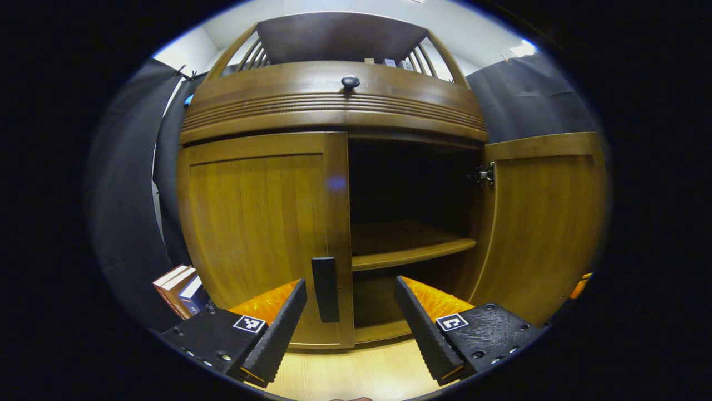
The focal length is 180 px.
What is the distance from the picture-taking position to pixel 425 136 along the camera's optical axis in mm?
233

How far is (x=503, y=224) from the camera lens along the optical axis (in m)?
0.222

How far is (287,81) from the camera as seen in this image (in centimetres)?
18.4

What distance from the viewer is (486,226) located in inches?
10.20

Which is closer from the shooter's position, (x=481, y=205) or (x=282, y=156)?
(x=282, y=156)

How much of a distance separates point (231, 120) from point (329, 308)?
348mm

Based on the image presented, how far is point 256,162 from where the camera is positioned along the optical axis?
0.200 metres

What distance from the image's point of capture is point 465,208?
31.8 centimetres

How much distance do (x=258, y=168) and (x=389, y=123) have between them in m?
0.187

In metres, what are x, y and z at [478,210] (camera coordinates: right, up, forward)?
(0.236, -0.017, 0.281)

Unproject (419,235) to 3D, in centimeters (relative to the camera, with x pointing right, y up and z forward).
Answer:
(14.2, -8.2, 36.3)

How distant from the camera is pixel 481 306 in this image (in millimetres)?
64

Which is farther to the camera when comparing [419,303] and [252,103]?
[252,103]

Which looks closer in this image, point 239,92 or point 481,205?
point 239,92

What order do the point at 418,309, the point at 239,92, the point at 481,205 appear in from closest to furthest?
1. the point at 418,309
2. the point at 239,92
3. the point at 481,205

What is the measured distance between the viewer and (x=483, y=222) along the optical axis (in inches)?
10.49

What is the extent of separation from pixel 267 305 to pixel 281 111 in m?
0.240

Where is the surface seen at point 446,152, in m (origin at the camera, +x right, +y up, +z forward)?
(0.188, 0.115, 0.315)

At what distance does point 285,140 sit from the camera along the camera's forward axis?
0.660 feet

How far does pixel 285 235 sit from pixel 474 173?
351mm

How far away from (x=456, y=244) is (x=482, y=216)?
0.257ft

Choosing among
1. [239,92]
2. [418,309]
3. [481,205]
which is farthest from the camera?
[481,205]

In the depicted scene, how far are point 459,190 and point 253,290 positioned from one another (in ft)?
1.488
